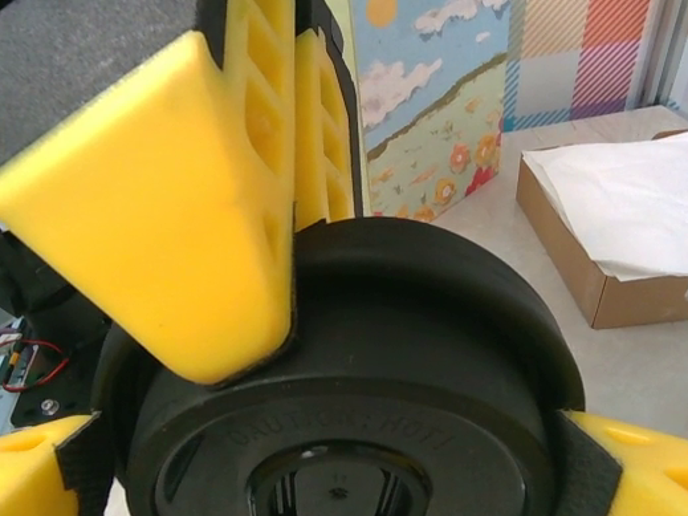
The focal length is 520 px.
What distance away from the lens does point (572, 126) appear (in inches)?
28.22

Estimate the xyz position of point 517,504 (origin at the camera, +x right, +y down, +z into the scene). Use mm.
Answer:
(29, 41, 88)

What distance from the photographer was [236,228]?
6.1 centimetres

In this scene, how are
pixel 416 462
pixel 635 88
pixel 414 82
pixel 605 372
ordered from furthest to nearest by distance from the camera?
1. pixel 635 88
2. pixel 414 82
3. pixel 605 372
4. pixel 416 462

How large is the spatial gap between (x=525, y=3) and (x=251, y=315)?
74.7 centimetres

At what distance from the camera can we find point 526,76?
2.453 feet

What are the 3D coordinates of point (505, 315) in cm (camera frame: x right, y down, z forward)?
(2.5, 0.9, 8.1)

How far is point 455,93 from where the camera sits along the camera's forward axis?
1.716 feet

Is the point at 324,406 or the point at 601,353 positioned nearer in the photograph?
the point at 324,406

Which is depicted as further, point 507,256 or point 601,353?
point 507,256

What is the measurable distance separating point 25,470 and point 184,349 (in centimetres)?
2.9

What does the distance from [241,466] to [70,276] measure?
0.126 feet

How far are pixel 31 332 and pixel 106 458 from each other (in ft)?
1.527

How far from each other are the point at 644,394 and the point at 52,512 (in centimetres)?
42.2

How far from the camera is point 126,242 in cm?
6.1

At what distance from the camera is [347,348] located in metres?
0.069

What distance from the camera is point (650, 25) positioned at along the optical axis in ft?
2.392

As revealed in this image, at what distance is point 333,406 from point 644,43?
33.85 inches

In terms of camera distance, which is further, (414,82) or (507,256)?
(507,256)

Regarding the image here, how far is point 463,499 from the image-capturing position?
0.087 metres

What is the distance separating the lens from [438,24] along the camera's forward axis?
46.0 centimetres

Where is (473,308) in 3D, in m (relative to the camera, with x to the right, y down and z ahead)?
(0.020, 0.008, 0.081)

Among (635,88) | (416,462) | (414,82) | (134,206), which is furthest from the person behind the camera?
(635,88)
